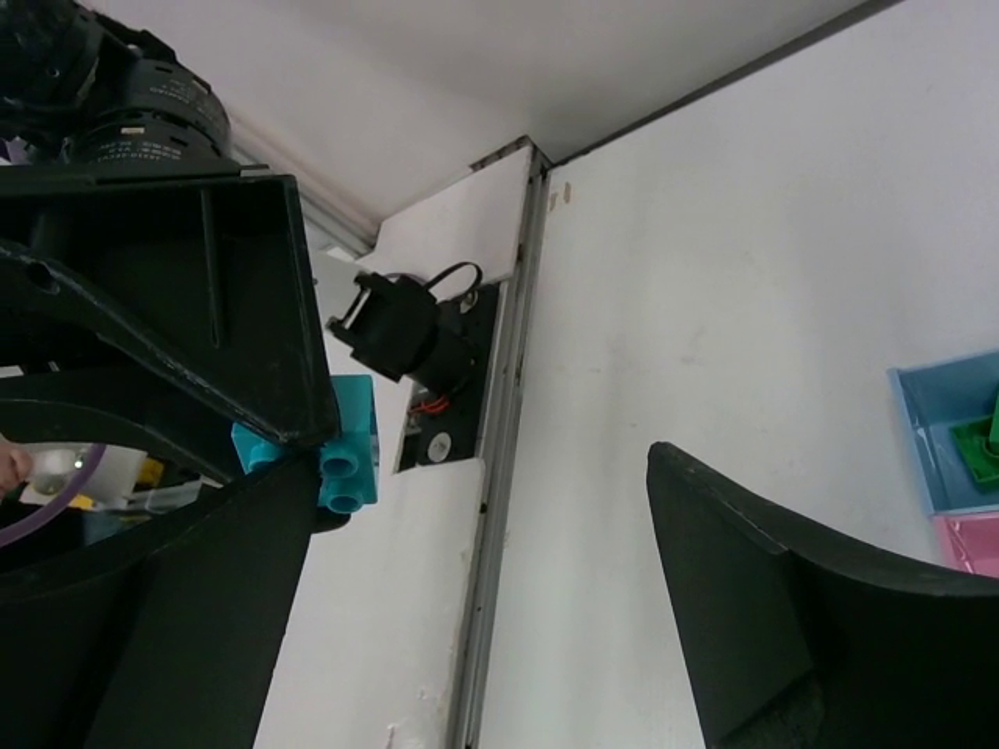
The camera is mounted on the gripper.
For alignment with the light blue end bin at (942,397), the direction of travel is right.
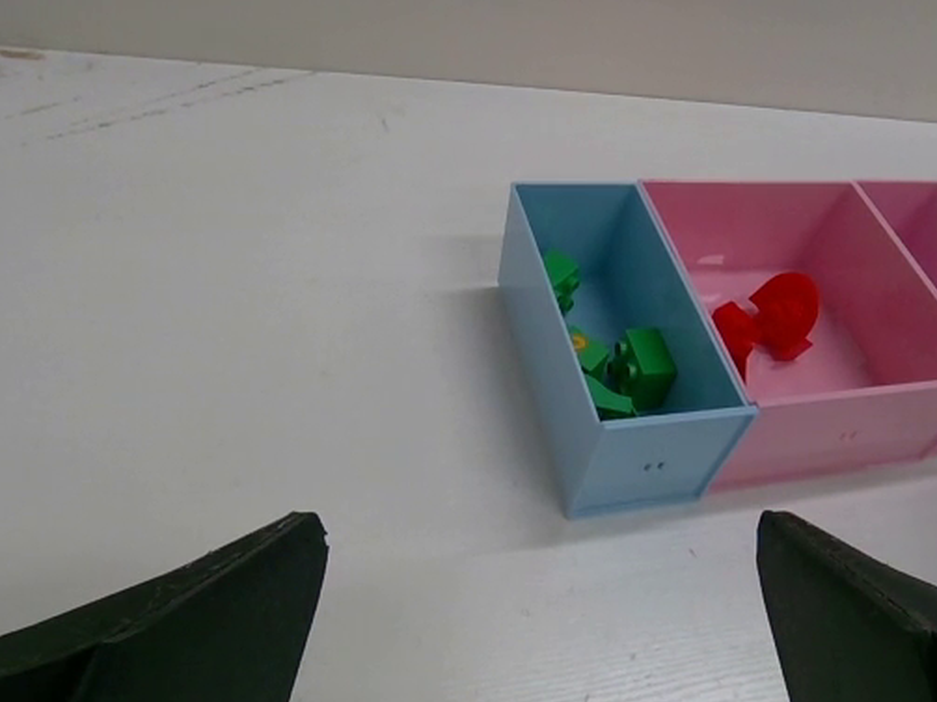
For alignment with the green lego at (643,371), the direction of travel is right.
